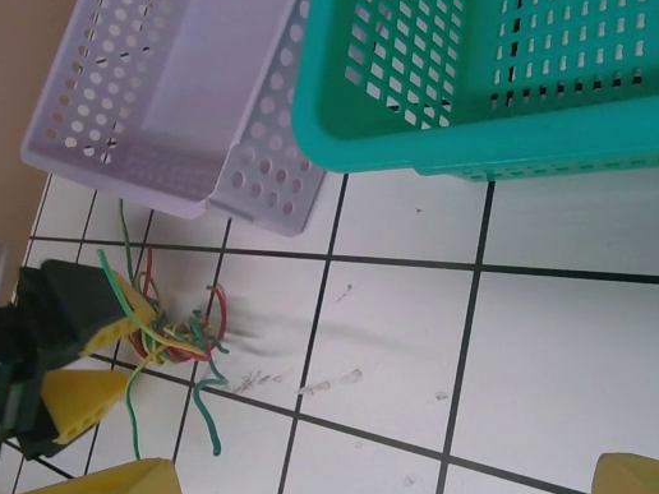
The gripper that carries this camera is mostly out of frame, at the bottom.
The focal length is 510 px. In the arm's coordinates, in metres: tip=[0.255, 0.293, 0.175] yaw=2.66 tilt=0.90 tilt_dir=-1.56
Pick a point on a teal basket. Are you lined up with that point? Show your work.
Teal basket: pixel (471, 81)
Spot straight below the gripper: (569, 461)
Offset right in the picture ~ -0.023 m
Offset up in the picture ~ 0.206 m
Picture right, in the arm's axes = (cos(yaw), sin(yaw)) = (cos(2.66), sin(2.66)) = (-0.886, 0.463)
Picture up, in the arm's axes = (-sin(yaw), cos(yaw)) = (-0.463, -0.886)
Move = offset right * picture right + offset up * picture up = -0.023 * (-0.886, 0.463) + 0.206 * (-0.463, -0.886) = (-0.075, -0.193) m
Goal = tip + move = (0.255, 0.293) + (-0.075, -0.193) = (0.180, 0.100) m
Length of the move = sqrt((-0.075)**2 + (-0.193)**2) = 0.207 m
Lined up (within 0.02 m)? 0.207 >= 0.02, so no
